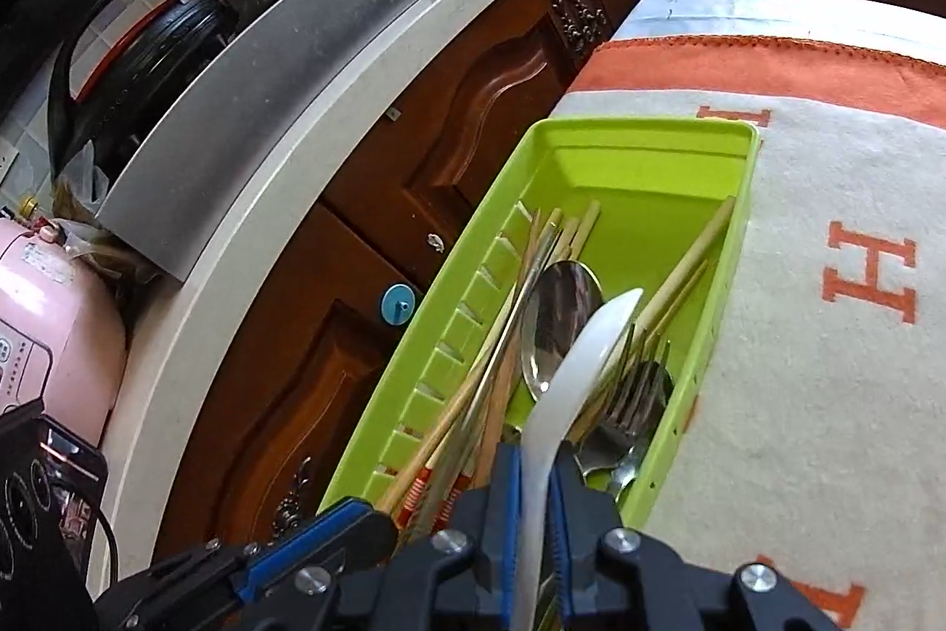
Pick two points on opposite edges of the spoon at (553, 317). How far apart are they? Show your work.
Real span ≈ 4.9 cm
Edge pixels: (521, 366), (586, 267)
Span in the image = √((586 − 521)² + (366 − 267)²) = 118 px
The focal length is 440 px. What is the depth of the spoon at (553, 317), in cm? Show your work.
Depth = focal length × real span ÷ span in the image = 440 × 4.9 ÷ 118 = 18.3 cm
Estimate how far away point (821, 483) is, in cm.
12.9
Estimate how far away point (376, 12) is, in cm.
30.6
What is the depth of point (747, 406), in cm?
15.5
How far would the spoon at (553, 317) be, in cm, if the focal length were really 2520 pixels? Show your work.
Depth = focal length × real span ÷ span in the image = 2520 × 4.9 ÷ 118 = 104.6 cm
